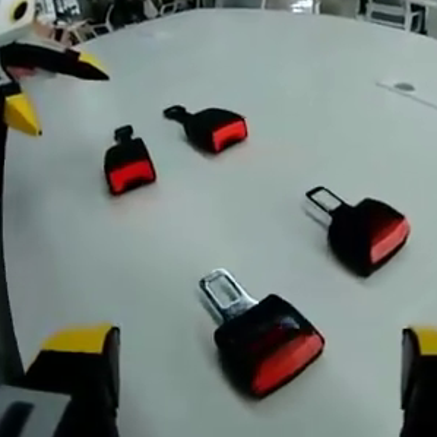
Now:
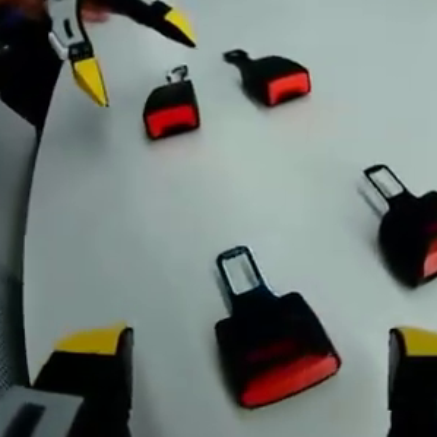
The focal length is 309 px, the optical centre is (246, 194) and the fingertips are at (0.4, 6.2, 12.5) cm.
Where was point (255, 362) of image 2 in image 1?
[257, 351]
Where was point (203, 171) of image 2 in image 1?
[167, 216]
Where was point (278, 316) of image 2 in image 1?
[265, 314]
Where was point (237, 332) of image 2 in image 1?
[234, 332]
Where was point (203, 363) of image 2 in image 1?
[207, 369]
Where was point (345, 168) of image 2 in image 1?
[289, 193]
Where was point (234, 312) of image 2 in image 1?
[225, 321]
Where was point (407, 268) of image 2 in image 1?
[357, 261]
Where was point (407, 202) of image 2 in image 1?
[345, 212]
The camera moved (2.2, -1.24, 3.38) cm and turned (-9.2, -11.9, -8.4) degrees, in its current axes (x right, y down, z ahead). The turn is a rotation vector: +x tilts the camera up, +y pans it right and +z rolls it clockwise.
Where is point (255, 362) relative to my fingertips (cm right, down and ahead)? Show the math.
Same point in image 1: (257, 351)
Lens distortion: large, but it has little effect on this depth
Without the rotation = (257, 351) rotated by (9.2, 11.9, 8.4) degrees = (301, 300)
Disparity in y = 300 - 362 = -62 px
Pixels from centre = 300 - 194 = 106 px
Depth = (focal length * move down - pixels from centre * move ahead) / disparity = (309 * (-1.24) - 106 * 3.38) / (-62) = (-383.16 - 358.28) / (-62) = -741.44 / (-62) = 12.0 cm
Right of the camera ~ 0.4 cm
Down from the camera ~ 7.3 cm
Offset = (right, down, depth) - fingertips = (0.4, 7.3, 12.0) - (0.4, 6.2, 12.5) = (0.0, 1.1, -0.5) cm
Would closing now pinch that exact spot? maybe
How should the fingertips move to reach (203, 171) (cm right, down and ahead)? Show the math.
Same point in image 1: (167, 216)
Lens distortion: small
Without the rotation = (167, 216) rotated by (9.2, 11.9, 8.4) degrees = (234, 160)
Disparity in x = 234 - 203 = 31 px
Pixels from centre = 234 - 246 = -12 px
Depth = (focal length * move right - pixels from centre * move ahead) / disparity = (309 * 2.2 - (-12) * 3.38) / 31 = (679.8 - (-40.56)) / 31 = 720.36 / 31 = 23.2 cm
Right of the camera = (x - centre x) * depth / focal length = (203 - 246) * 23.2 / 309 = -3.2 cm
Down from the camera = (y - centre y) * depth / focal length = (171 - 194) * 23.2 / 309 = -1.7 cm
Offset = (right, down, depth) - fingertips = (-3.2, -1.7, 23.2) - (0.4, 6.2, 12.5) = (-3.6, -7.9, 10.7) cm
Would closing now pinch that exact spot? no
